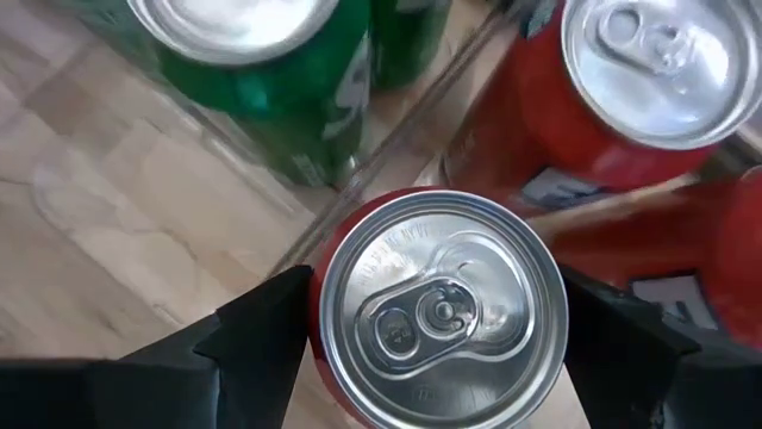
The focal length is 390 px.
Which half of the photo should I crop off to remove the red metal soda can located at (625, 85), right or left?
right
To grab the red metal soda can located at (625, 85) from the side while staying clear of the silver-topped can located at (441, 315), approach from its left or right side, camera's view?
right
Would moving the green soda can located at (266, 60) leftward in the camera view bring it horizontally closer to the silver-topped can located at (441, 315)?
no
